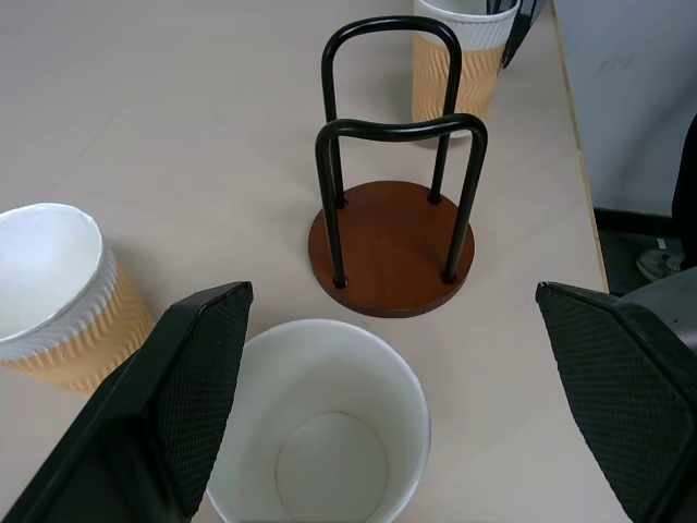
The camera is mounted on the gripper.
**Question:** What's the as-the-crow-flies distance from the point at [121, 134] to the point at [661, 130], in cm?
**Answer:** 93.5 cm

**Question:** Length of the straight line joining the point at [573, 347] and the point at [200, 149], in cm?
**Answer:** 32.0 cm

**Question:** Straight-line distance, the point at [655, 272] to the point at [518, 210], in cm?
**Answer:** 86.0 cm

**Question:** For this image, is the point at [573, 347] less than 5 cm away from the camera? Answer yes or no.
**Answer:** no

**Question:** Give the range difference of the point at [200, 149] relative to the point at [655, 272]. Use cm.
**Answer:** -59.8 cm

